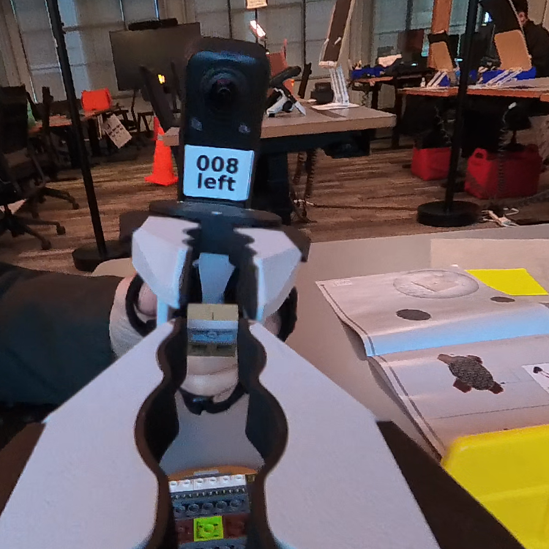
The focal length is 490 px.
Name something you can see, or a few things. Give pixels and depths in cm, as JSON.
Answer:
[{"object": "round lego build", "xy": [208, 535], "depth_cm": 24.2}, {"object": "open instruction booklet", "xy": [478, 364], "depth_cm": 41.4}]

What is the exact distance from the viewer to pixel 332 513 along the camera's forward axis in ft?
0.235

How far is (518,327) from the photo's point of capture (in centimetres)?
47.0

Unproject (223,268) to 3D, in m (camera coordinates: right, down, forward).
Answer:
(-0.029, -0.001, 0.263)

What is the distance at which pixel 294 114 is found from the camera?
204.3 cm

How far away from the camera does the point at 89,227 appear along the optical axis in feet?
12.331

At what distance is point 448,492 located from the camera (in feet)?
0.255

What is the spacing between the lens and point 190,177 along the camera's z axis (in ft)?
0.978

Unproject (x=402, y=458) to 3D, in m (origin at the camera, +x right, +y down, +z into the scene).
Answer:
(0.022, 0.033, 0.085)

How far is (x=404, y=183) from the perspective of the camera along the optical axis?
185.26 inches

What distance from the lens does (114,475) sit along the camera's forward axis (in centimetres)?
7.5
